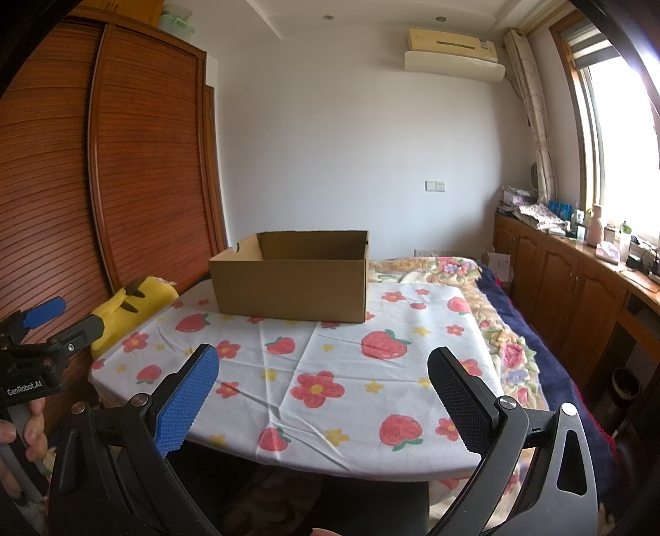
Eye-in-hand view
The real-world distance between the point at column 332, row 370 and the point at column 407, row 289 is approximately 31.0 cm.
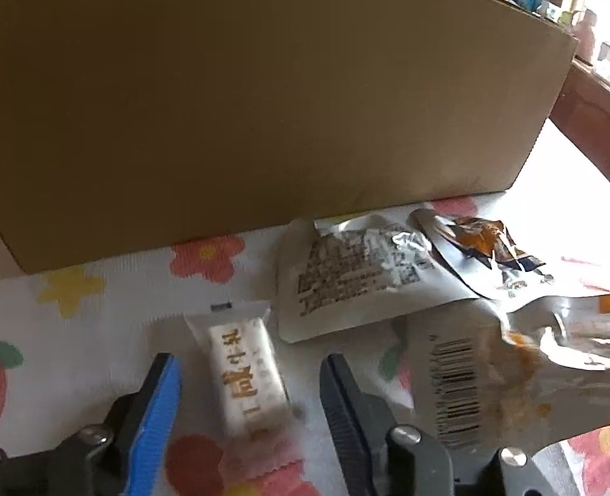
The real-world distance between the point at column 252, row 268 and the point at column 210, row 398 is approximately 6.0 cm.
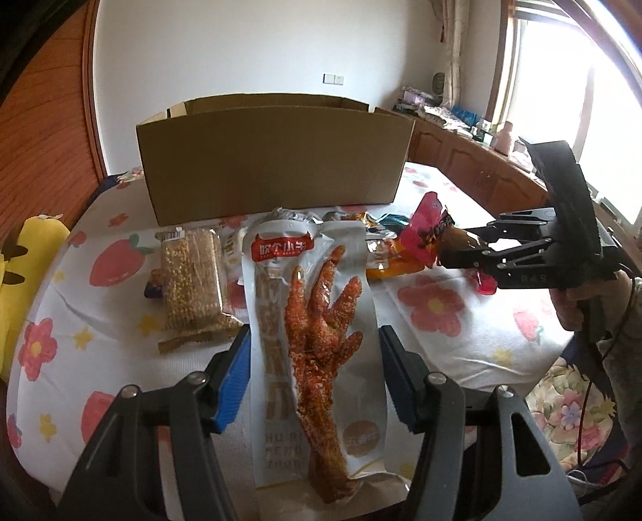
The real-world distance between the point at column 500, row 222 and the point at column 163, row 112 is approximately 41.6 cm.
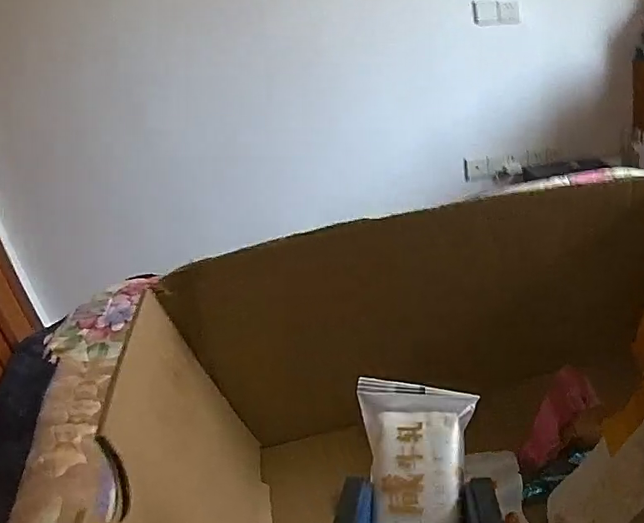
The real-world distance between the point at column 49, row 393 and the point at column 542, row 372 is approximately 76.8 cm.
